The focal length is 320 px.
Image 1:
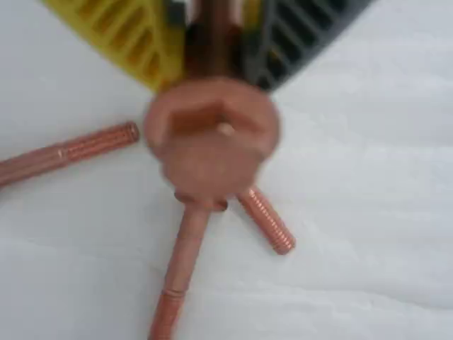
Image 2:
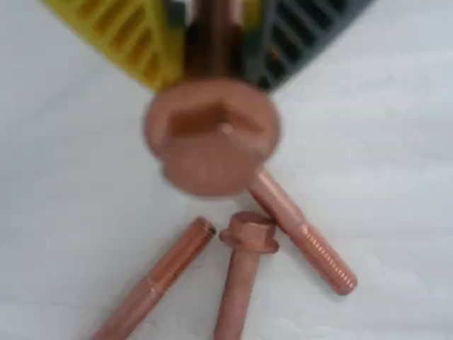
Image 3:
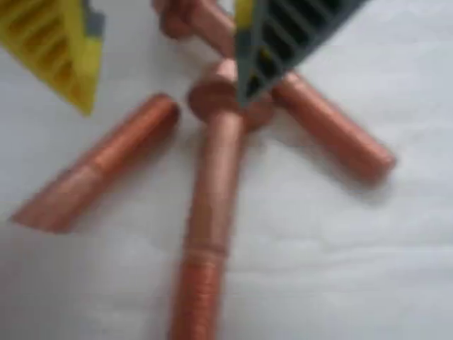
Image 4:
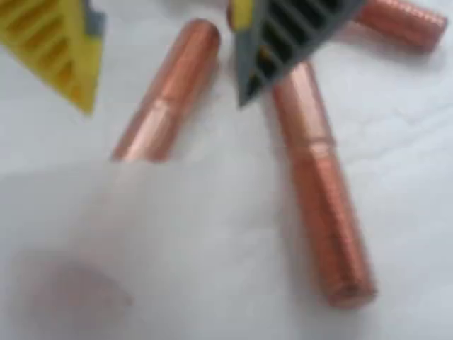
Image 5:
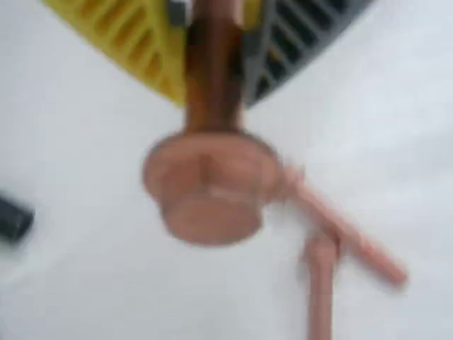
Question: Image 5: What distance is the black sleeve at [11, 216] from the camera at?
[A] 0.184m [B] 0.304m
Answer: B

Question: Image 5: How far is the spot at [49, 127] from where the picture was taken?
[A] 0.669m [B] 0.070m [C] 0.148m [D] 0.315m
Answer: D

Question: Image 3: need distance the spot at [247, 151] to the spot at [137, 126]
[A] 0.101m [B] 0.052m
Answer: B

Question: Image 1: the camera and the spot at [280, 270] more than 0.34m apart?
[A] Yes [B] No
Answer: B

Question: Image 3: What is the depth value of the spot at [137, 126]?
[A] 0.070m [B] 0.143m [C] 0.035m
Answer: B

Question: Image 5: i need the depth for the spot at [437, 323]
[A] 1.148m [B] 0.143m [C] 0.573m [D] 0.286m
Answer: D

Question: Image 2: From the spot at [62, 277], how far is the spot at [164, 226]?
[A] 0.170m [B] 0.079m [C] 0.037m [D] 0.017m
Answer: B

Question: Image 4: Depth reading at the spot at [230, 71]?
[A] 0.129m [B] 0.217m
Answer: A

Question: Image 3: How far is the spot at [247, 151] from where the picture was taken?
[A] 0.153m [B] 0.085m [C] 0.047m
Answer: A

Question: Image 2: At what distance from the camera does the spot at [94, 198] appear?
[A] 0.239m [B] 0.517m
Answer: A

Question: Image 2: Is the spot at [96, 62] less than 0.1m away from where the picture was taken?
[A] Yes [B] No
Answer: B

